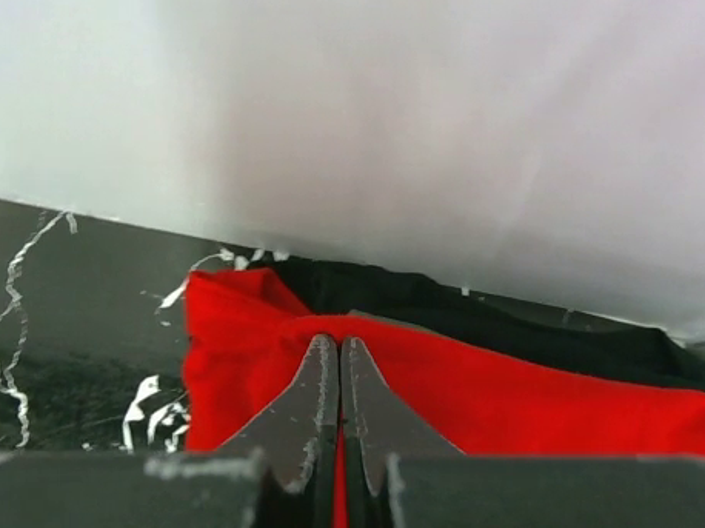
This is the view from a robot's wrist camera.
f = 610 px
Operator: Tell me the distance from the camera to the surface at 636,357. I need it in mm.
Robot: 318
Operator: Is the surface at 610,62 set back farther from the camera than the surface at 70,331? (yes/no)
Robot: no
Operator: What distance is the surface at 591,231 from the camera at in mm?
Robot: 234
